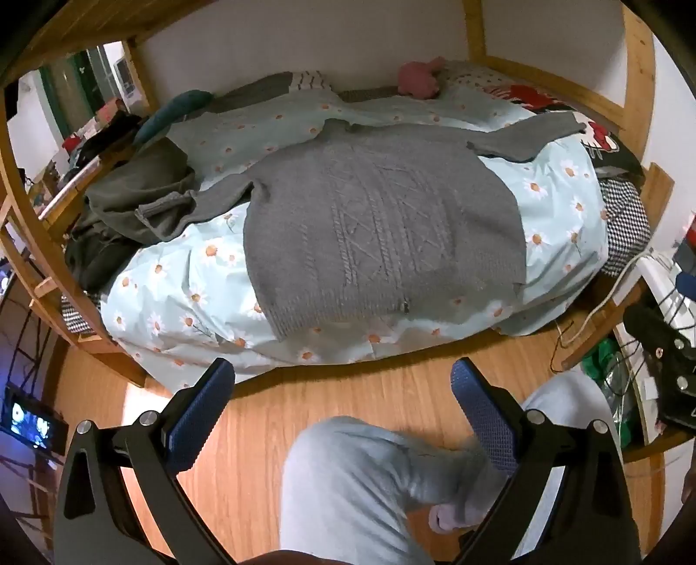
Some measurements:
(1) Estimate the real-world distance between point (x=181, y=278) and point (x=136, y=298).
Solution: The direct distance between point (x=181, y=278) and point (x=136, y=298) works out to 14.1 centimetres.
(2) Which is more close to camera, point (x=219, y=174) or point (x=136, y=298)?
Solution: Out of point (x=219, y=174) and point (x=136, y=298), closest to the camera is point (x=136, y=298).
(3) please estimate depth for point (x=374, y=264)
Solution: Point (x=374, y=264) sits 39.5 centimetres from the camera.
